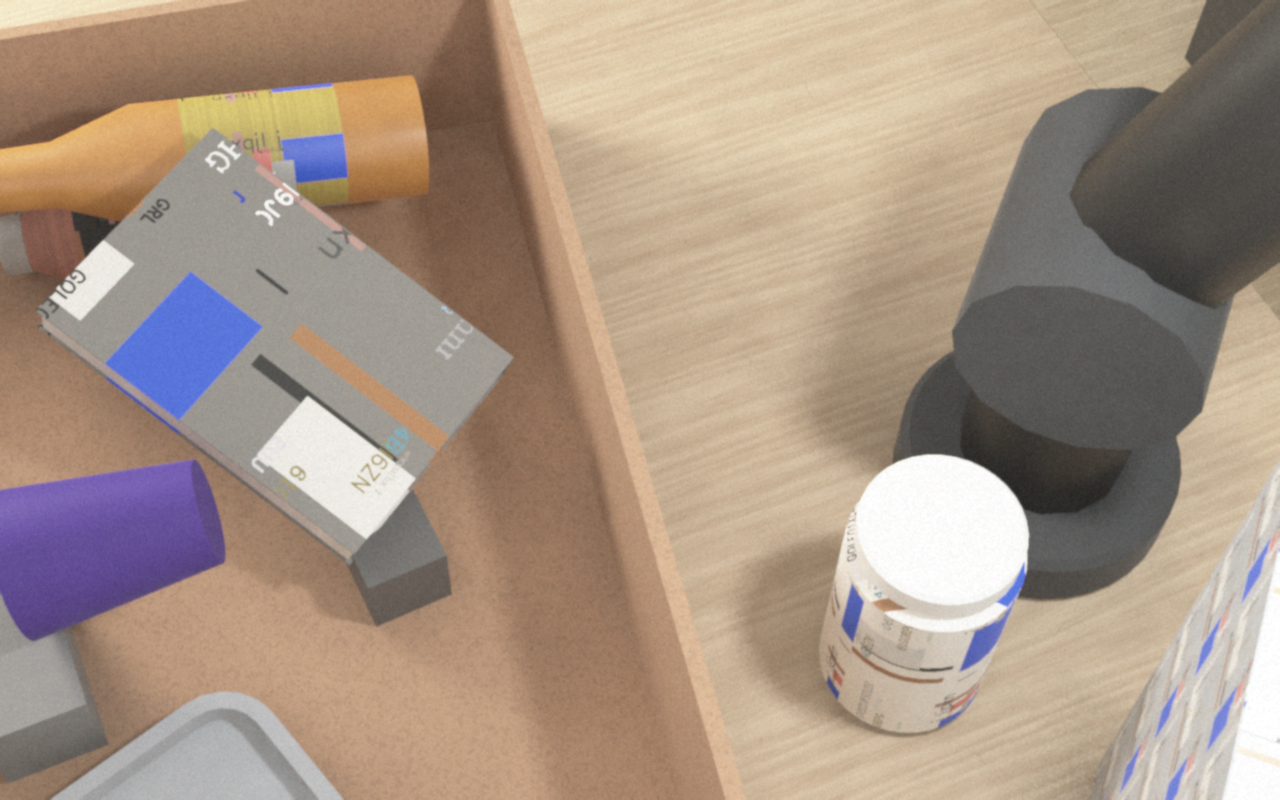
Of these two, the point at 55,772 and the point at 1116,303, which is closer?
the point at 1116,303

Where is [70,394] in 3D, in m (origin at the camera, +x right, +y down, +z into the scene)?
(-0.284, -0.003, 0.923)

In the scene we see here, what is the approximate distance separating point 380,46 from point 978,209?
1.087 ft

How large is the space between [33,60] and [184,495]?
0.274 meters

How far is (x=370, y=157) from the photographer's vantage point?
0.901 meters

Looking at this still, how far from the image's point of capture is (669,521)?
35.19 inches

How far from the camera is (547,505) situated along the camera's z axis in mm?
894

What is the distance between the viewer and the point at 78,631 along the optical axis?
33.52 inches

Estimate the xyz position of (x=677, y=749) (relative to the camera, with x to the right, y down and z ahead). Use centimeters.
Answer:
(1.6, 15.0, 79.2)

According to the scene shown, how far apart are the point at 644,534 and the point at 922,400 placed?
7.66 inches

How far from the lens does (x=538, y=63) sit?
105.7 cm

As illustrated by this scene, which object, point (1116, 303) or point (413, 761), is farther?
point (413, 761)

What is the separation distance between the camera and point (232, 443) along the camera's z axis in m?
0.816

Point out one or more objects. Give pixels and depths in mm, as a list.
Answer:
- book (275, 343): 836 mm
- block (401, 564): 831 mm

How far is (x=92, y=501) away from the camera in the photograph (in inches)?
30.08

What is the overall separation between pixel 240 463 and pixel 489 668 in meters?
0.146

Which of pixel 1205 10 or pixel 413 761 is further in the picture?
pixel 1205 10

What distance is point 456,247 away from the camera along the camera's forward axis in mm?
979
